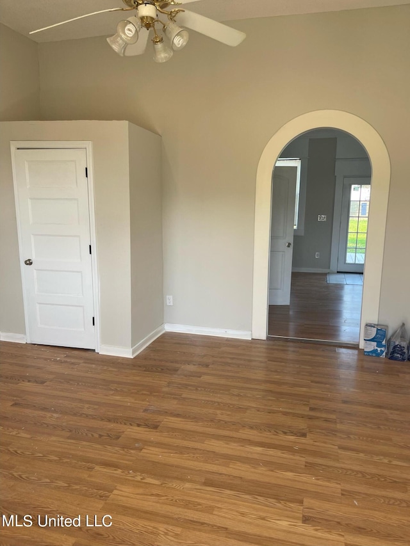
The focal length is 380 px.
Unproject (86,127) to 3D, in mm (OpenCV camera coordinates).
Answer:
(-1059, -1296, 3410)

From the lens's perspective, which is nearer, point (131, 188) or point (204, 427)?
point (204, 427)

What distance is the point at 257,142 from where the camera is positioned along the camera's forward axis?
379 cm

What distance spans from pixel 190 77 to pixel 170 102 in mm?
310

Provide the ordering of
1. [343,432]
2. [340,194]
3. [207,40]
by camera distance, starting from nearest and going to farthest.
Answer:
[343,432] < [207,40] < [340,194]

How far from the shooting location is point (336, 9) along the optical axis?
3.39 metres

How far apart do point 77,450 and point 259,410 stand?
4.04 ft

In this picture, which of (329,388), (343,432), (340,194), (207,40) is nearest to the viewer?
(343,432)

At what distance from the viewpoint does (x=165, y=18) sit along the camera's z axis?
11.4ft

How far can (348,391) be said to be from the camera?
299 cm

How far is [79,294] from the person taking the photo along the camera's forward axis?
3.71 metres

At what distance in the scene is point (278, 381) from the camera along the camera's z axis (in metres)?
3.18

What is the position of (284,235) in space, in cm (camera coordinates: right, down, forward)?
(111, -52, 534)

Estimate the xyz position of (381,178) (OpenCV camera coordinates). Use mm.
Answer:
(1628, -869, 3529)

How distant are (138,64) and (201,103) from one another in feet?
2.60

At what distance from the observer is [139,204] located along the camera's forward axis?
362 centimetres

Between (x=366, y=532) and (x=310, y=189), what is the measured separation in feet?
24.0

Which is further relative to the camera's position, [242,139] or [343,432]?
[242,139]

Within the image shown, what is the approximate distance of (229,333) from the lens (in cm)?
416

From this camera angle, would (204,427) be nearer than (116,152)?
Yes

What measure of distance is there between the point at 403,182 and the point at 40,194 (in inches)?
133

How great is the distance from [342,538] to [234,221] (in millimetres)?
2872

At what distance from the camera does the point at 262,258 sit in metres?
3.95
